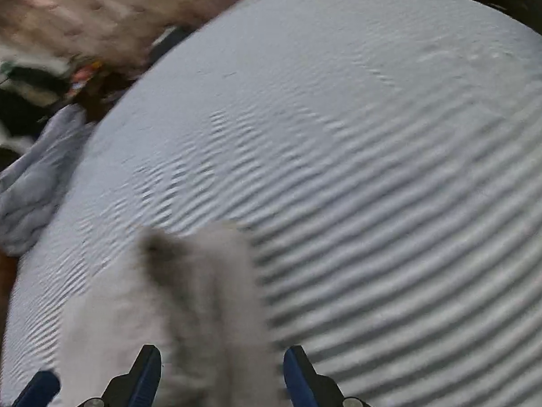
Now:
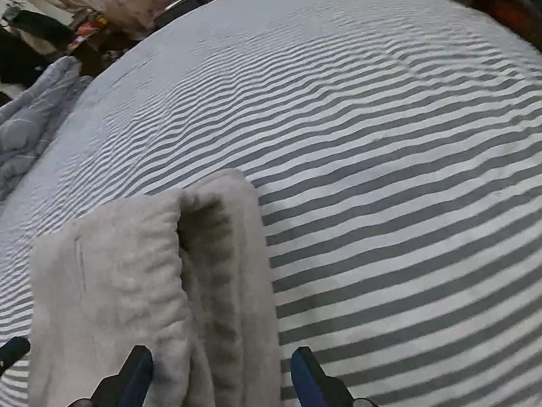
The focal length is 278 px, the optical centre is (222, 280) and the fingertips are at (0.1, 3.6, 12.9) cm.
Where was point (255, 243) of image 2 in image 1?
[248, 285]
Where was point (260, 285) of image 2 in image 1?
[255, 324]
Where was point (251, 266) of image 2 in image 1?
[246, 307]
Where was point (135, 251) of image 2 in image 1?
[145, 294]
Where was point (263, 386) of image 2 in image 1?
out of view
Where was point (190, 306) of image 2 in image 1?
[188, 337]
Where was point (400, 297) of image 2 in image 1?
[388, 319]
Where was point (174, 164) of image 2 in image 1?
[180, 213]
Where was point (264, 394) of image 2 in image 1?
out of view
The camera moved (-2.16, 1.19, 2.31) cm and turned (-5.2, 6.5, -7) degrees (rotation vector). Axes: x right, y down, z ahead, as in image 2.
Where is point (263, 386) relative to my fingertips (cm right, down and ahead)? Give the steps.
In image 1: out of view, so can't triangulate
Depth ≈ 15.9 cm
Right of the camera ≈ 2.5 cm
Down from the camera ≈ 6.4 cm
From the fingertips = (right, down, depth) − fingertips = (2.5, 6.4, 15.9) − (0.1, 3.6, 12.9) = (2.4, 2.8, 3.0) cm
Between the fingers? no
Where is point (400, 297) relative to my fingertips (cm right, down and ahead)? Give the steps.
In image 1: (388, 319)
Lens distortion: too large to triangulate
Depth ≈ 14.5 cm
Right of the camera ≈ 10.9 cm
Down from the camera ≈ 1.1 cm
From the fingertips = (right, down, depth) − fingertips = (10.9, 1.1, 14.5) − (0.1, 3.6, 12.9) = (10.8, -2.5, 1.6) cm
Between the fingers? no
